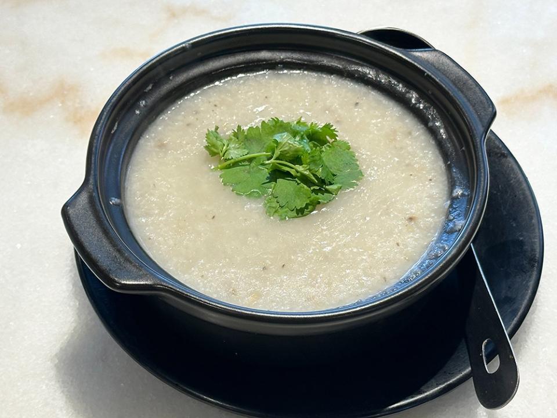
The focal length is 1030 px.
### Okay, and how long is the cilantro garnish near (285,164)?
A: 99 mm
B: 49 mm
C: 141 mm
D: 70 mm
D: 70 mm

### Give your best guess for how wide the spoon handle near (482,343) is. Roughly is fine.
17 mm.

### Please check if the congee near (277,244)'s width goes beyond 70 mm.
A: Yes
B: No
A: Yes

